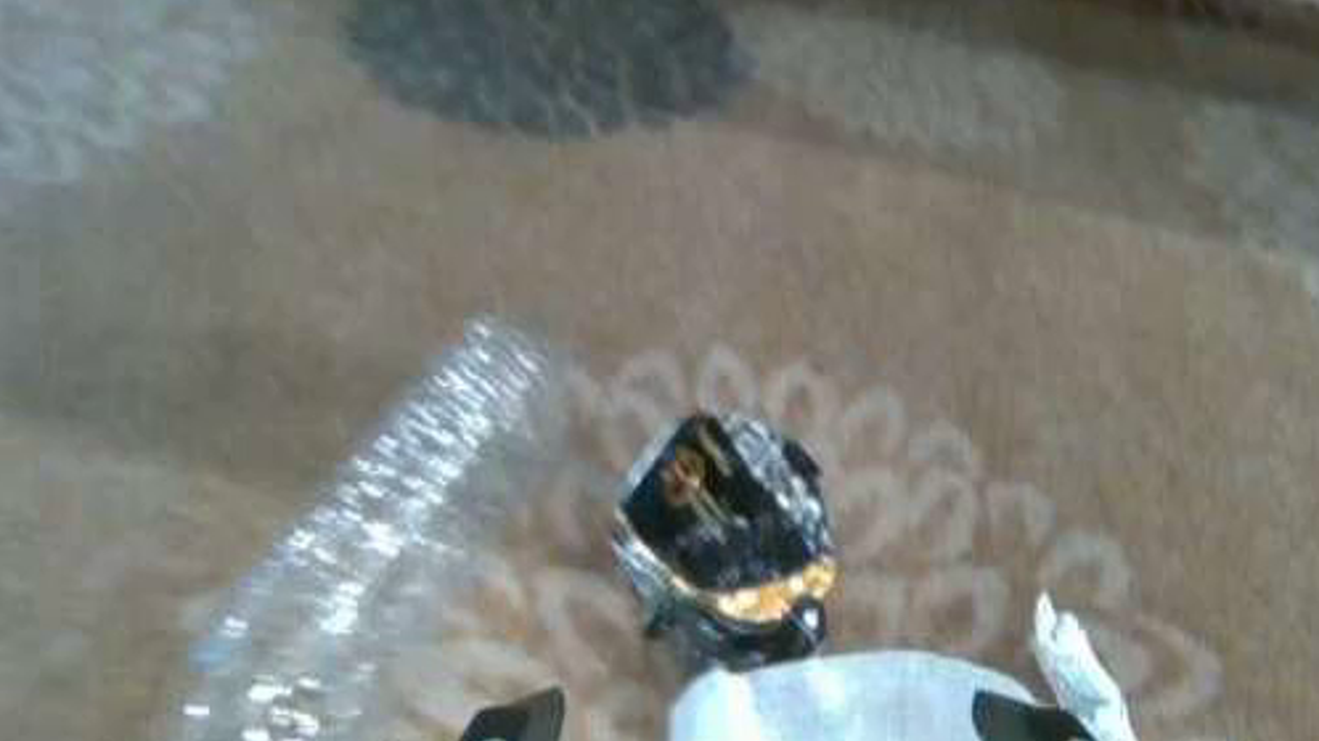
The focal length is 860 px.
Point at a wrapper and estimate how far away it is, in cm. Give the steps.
Position in the image: (724, 535)
Endpoints: (614, 510), (838, 564)
Size in pixels = sqrt((838 - 614)**2 + (564 - 510)**2) = 230 px
Actual size ~ 9.4 cm
Depth = focal length * actual size / size in pixels = 860 * 9.4 / 230 = 35.1 cm
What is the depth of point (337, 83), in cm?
67.3
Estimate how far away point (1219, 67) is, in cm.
93.3
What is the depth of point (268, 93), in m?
0.647
